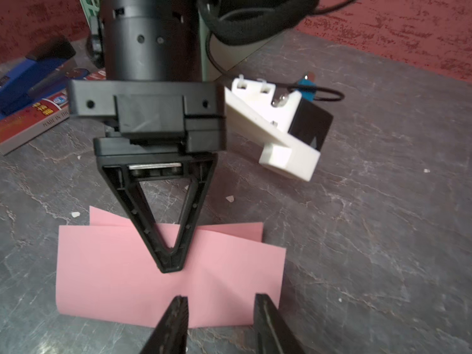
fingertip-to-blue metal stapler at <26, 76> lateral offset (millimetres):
273 to the left
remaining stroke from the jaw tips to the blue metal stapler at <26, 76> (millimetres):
267
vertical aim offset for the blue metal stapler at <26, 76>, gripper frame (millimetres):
84 up
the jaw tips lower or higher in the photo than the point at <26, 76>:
lower
